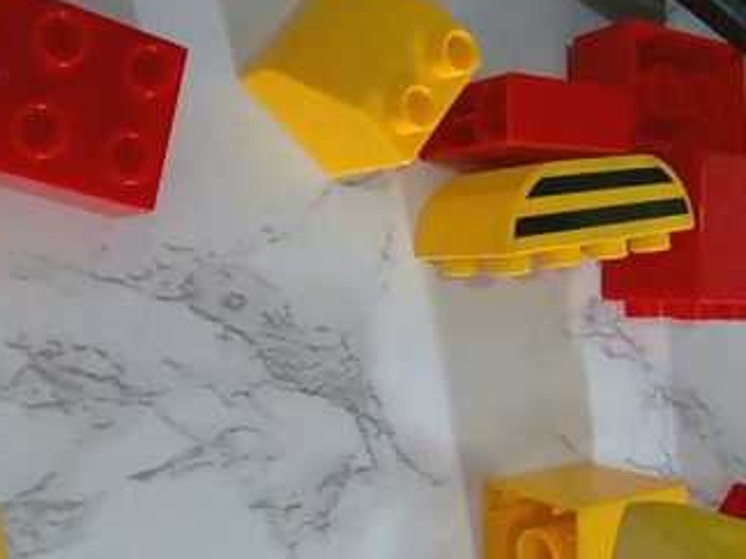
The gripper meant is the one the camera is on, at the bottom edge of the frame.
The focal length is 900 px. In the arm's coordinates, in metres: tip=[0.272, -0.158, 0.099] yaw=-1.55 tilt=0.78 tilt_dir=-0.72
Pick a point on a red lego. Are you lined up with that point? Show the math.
Red lego: at (28, 81)
Spot straight below the gripper: (50, 432)
Gap right in the picture ≈ -0.011 m
Gap up in the picture ≈ 0.061 m
Picture right, in the arm's axes = (cos(yaw), sin(yaw)) = (cos(-1.55), sin(-1.55)) = (0.021, -1.000)
Picture up, in the arm's axes = (-sin(yaw), cos(yaw)) = (1.000, 0.021)
Move = gap right * picture right + gap up * picture up = -0.011 * (0.021, -1.000) + 0.061 * (1.000, 0.021) = (0.061, 0.012) m
New position = tip + move = (0.272, -0.158) + (0.061, 0.012) = (0.333, -0.146) m
Distance to move = sqrt(0.061^2 + 0.012^2) = 0.062 m
Lined up (within 0.02 m)? 0.062 >= 0.02, so no
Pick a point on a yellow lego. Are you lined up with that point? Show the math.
Yellow lego: at (553, 548)
Spot straight below the gripper: (50, 432)
Gap right in the picture ≈ 0.110 m
Gap up in the picture ≈ -0.032 m
Picture right, in the arm's axes = (cos(yaw), sin(yaw)) = (cos(-1.55), sin(-1.55)) = (0.021, -1.000)
Picture up, in the arm's axes = (-sin(yaw), cos(yaw)) = (1.000, 0.021)
Move = gap right * picture right + gap up * picture up = 0.110 * (0.021, -1.000) + (-0.032) * (1.000, 0.021) = (-0.030, -0.111) m
New position = tip + move = (0.272, -0.158) + (-0.030, -0.111) = (0.242, -0.269) m
Distance to move = sqrt((-0.030)^2 + (-0.111)^2) = 0.115 m
Lined up (within 0.02 m)? 0.115 >= 0.02, so no
